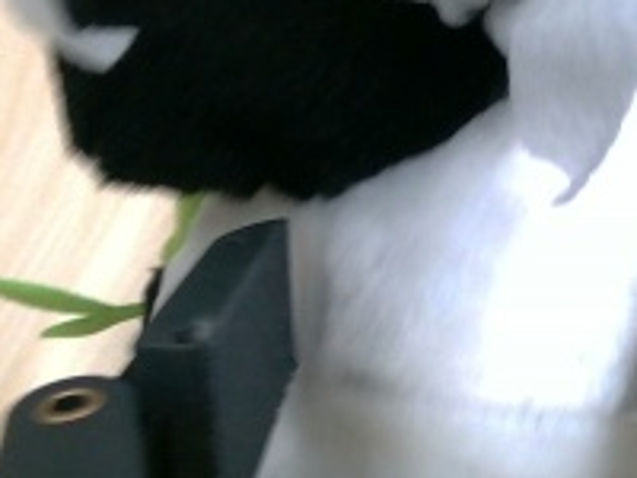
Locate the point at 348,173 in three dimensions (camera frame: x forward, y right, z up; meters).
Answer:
(0.094, 0.004, 0.009)

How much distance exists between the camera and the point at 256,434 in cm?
8.5

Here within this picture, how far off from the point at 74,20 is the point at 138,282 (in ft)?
0.69

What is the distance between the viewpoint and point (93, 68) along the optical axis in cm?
10.5

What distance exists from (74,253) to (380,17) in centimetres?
24.3

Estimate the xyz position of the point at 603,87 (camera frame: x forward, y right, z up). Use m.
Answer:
(0.080, 0.035, 0.019)

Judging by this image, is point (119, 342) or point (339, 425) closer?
point (339, 425)

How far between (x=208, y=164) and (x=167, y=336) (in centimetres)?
4.3

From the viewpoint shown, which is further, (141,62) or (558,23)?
(141,62)

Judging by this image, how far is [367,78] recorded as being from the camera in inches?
4.08

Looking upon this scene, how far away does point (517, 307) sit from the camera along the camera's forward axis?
0.296ft

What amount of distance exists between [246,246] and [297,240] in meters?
0.01

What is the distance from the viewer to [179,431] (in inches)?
2.92

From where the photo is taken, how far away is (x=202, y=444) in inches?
2.92

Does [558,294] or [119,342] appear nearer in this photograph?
[558,294]

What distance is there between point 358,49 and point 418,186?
0.02 metres

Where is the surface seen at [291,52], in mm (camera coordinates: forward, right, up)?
(101, -4, 27)

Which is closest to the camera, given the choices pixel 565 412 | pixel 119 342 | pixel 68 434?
pixel 68 434

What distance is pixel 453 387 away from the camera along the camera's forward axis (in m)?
0.09

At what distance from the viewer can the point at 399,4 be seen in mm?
99

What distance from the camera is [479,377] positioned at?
0.09 metres

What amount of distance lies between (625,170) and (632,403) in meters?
0.03

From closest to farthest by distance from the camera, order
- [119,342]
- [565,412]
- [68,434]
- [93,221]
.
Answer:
[68,434], [565,412], [119,342], [93,221]
